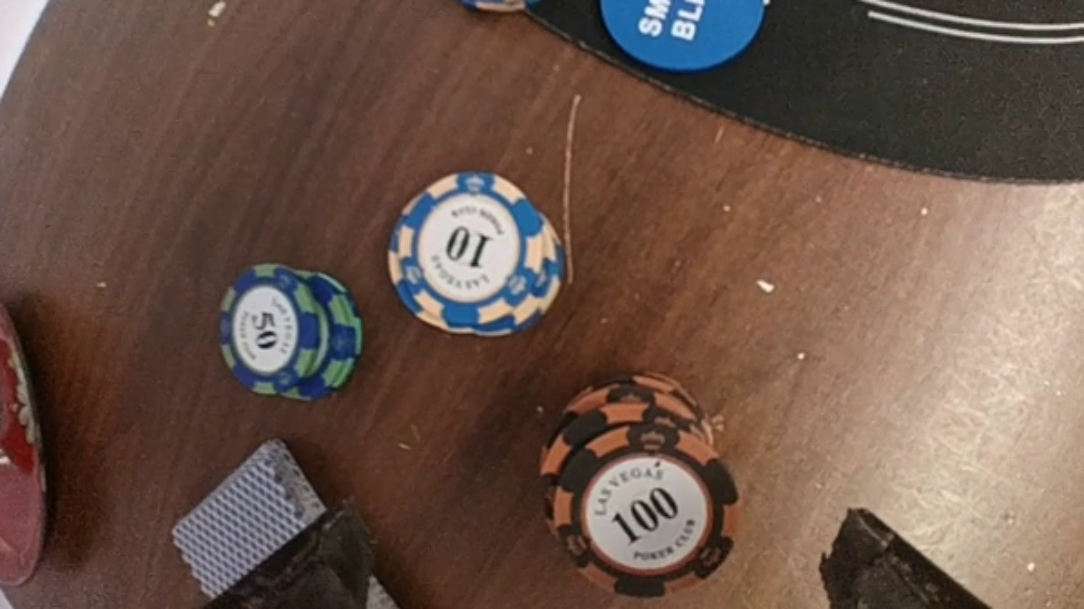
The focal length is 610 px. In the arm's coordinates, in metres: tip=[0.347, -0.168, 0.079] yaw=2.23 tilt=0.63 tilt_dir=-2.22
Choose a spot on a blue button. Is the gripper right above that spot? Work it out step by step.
Blue button: pixel (680, 0)
Spot straight below the gripper: (621, 509)
Offset right in the image ≈ 0.014 m
Offset up in the image ≈ 0.135 m
Image right, in the arm's axes = (cos(yaw), sin(yaw)) = (cos(2.23), sin(2.23)) = (-0.612, 0.790)
Image up, in the arm's axes = (-sin(yaw), cos(yaw)) = (-0.790, -0.612)
Move = offset right × image right + offset up × image up = 0.014 × (-0.612, 0.790) + 0.135 × (-0.790, -0.612) = (-0.115, -0.072) m
New position = tip + move = (0.347, -0.168) + (-0.115, -0.072) = (0.232, -0.240) m
Length of the move = √((-0.115)² + (-0.072)²) = 0.136 m
Lined up (within 0.02 m)? 0.136 ≥ 0.02, so no
